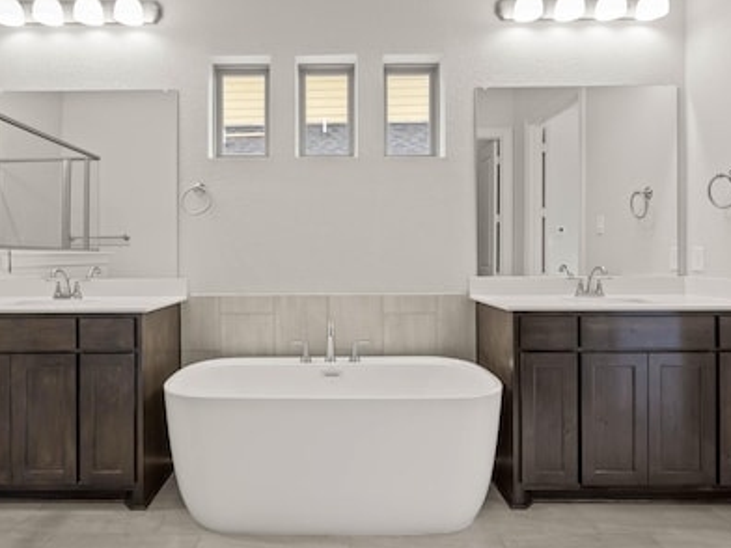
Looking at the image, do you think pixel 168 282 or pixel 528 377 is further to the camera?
pixel 168 282

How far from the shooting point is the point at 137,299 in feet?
10.3

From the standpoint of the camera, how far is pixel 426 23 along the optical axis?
10.7 feet

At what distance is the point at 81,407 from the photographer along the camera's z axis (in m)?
2.61

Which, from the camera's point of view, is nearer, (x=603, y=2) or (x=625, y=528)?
(x=625, y=528)

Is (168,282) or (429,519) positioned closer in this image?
(429,519)

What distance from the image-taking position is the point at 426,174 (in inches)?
130

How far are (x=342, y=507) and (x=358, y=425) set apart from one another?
0.31 m

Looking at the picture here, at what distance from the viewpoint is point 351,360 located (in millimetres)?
3096

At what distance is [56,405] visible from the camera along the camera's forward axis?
2606mm

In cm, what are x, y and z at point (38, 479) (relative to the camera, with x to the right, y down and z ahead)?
(-128, 80, 261)

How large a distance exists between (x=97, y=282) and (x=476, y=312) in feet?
5.99

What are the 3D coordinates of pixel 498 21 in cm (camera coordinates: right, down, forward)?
(64, -122, 328)

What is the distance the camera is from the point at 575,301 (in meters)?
2.90

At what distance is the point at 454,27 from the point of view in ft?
10.7

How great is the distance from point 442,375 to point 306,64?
1639 millimetres

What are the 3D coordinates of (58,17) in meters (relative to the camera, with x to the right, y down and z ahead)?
(-1.45, -1.21, 3.08)

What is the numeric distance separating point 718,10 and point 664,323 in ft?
4.73

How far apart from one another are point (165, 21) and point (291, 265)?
1.33m

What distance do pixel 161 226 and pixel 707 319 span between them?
240 cm

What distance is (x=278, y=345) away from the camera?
3249 mm
